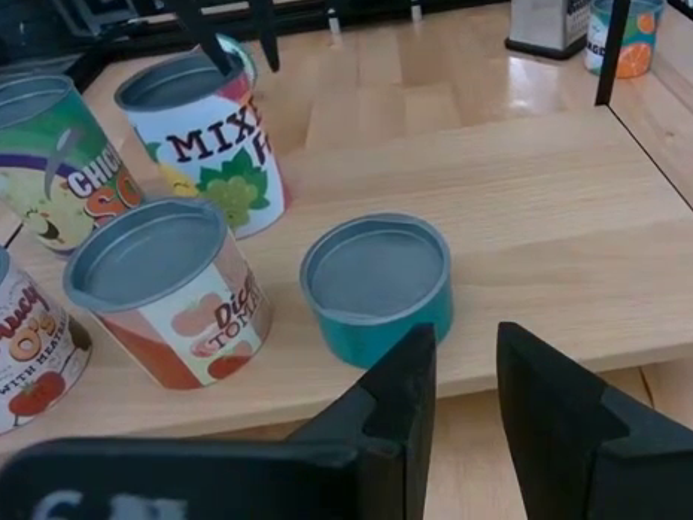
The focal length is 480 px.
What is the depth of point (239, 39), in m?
0.63
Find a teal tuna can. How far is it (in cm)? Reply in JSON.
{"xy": [377, 288], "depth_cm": 20.4}
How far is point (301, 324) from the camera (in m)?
0.23
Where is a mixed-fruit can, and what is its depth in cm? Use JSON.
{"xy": [213, 148], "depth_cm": 24.0}
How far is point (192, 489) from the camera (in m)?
0.04
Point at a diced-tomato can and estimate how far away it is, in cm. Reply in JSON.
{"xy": [169, 295], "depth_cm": 17.4}
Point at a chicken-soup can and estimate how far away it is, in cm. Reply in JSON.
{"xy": [27, 154], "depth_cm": 23.5}
